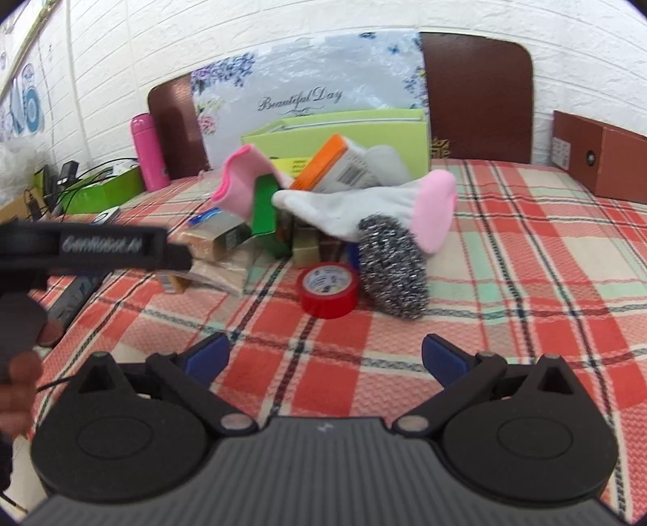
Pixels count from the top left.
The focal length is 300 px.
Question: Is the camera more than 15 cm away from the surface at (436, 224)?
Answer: Yes.

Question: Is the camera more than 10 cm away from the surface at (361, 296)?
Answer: Yes.

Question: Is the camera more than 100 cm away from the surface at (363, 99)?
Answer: No.

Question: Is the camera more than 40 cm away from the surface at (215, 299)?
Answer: No.

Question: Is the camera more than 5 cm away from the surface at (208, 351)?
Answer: Yes.

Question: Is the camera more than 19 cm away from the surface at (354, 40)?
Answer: Yes.

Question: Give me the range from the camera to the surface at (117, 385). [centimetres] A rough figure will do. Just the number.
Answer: 6

